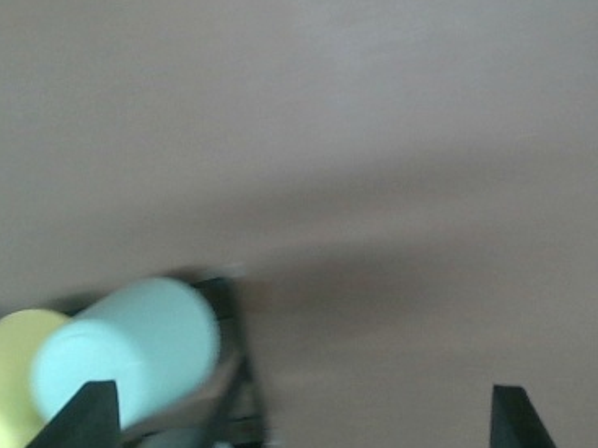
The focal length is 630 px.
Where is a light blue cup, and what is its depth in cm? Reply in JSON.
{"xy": [149, 338], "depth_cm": 32.7}
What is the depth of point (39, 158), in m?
0.452
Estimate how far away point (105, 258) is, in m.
0.459
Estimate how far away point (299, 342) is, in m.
0.464
